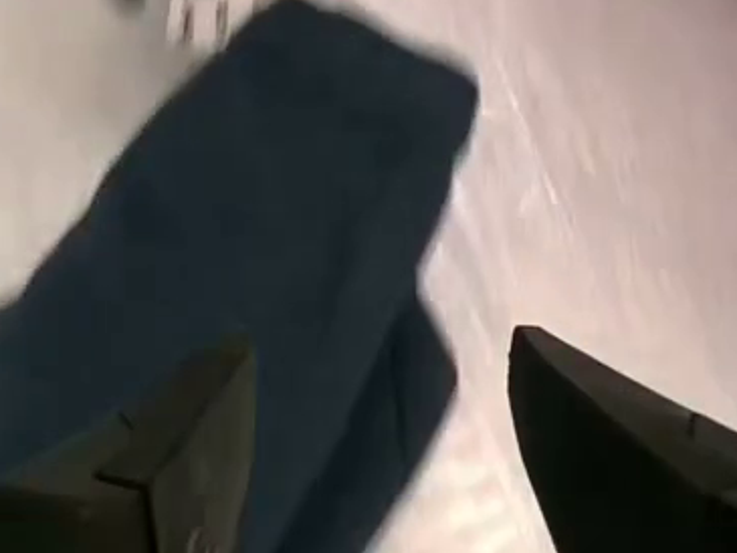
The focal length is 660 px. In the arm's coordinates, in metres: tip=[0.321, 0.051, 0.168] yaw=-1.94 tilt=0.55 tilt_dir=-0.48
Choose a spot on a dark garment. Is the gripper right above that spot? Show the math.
Dark garment: pixel (251, 233)
Spot straight below the gripper: (321, 364)
Gap right in the image ≈ -0.029 m
Gap up in the image ≈ 0.054 m
Image right, in the arm's axes = (cos(yaw), sin(yaw)) = (cos(-1.94), sin(-1.94)) = (-0.361, -0.933)
Image up, in the arm's axes = (-sin(yaw), cos(yaw)) = (0.933, -0.361)
Move = gap right × image right + gap up × image up = -0.029 × (-0.361, -0.933) + 0.054 × (0.933, -0.361) = (0.061, 0.008) m
Goal = tip + move = (0.321, 0.051) + (0.061, 0.008) = (0.382, 0.059) m
Distance to move = √(0.061² + 0.008²) = 0.062 m
Lined up (within 0.02 m)? 0.062 ≥ 0.02, so no
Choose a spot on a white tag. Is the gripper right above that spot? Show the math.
White tag: pixel (211, 5)
Spot straight below the gripper: (321, 364)
Gap right in the image ≈ -0.050 m
Gap up in the image ≈ 0.159 m
Image right, in the arm's axes = (cos(yaw), sin(yaw)) = (cos(-1.94), sin(-1.94)) = (-0.361, -0.933)
Image up, in the arm's axes = (-sin(yaw), cos(yaw)) = (0.933, -0.361)
Move = gap right × image right + gap up × image up = -0.050 × (-0.361, -0.933) + 0.159 × (0.933, -0.361) = (0.166, -0.011) m
Goal = tip + move = (0.321, 0.051) + (0.166, -0.011) = (0.487, 0.040) m
Distance to move = √(0.166² + (-0.011)²) = 0.166 m
Lined up (within 0.02 m)? 0.166 ≥ 0.02, so no
